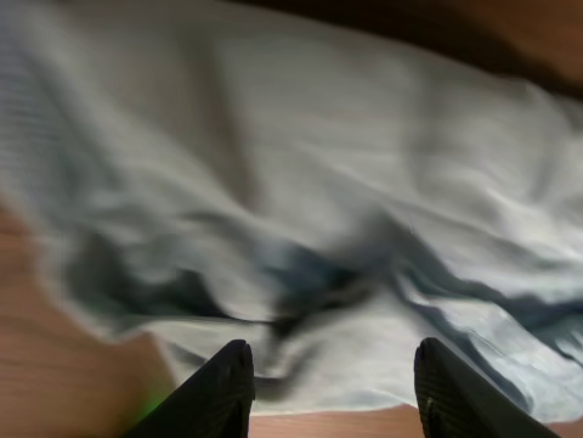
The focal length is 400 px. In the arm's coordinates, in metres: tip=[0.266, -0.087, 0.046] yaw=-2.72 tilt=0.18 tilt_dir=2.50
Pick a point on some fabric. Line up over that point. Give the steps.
Fabric: at (292, 189)
Where the gripper would land: (319, 224)
Error right in the image ≈ -0.009 m
Error up in the image ≈ 0.015 m
Image right, in the arm's axes = (cos(yaw), sin(yaw)) = (cos(-2.72), sin(-2.72)) = (-0.912, -0.409)
Image up, in the arm's axes = (-sin(yaw), cos(yaw)) = (0.409, -0.912)
Move = error right * image right + error up * image up = -0.009 * (-0.912, -0.409) + 0.015 * (0.409, -0.912) = (0.014, -0.010) m
Goal = tip + move = (0.266, -0.087) + (0.014, -0.010) = (0.280, -0.097) m
Length of the move = sqrt(0.014^2 + (-0.010)^2) = 0.017 m
Already lined up (within 0.02 m)? 0.017 < 0.02, so yes
